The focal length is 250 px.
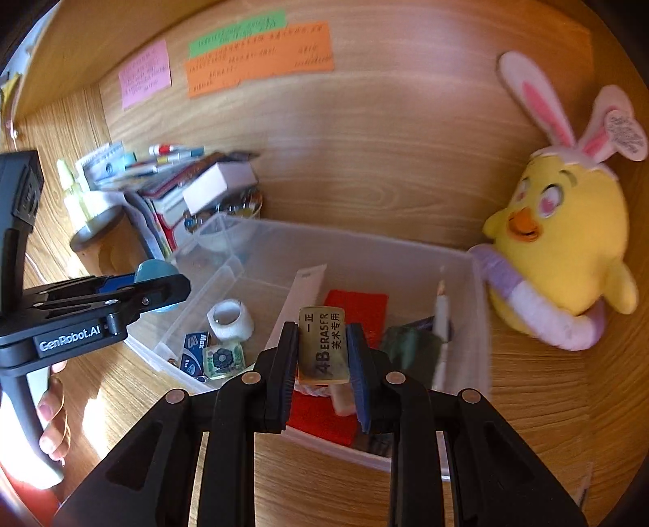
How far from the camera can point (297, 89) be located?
9.08 inches

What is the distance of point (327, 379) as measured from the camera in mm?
105

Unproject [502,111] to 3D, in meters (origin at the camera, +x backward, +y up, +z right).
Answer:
(-0.171, 0.167, 0.193)

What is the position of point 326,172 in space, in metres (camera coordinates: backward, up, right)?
(-0.293, 0.120, 0.008)

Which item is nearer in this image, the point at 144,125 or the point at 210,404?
the point at 210,404

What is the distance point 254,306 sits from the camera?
25.3 centimetres

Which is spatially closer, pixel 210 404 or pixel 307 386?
pixel 210 404

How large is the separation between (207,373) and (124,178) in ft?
0.930

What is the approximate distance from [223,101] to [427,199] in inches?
11.45

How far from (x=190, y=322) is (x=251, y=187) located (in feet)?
0.631

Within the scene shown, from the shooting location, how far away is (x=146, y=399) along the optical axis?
17.3 centimetres

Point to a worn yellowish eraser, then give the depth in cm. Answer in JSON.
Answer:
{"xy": [323, 349], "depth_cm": 11.2}

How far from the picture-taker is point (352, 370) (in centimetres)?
9.3

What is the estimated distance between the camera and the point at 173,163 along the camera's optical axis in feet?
0.832

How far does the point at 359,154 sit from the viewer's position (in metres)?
0.266

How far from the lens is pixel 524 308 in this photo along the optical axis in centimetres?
13.3

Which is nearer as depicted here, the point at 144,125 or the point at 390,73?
the point at 390,73

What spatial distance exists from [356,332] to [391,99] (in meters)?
0.239

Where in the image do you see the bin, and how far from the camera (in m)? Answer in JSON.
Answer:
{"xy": [365, 251], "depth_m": 0.210}
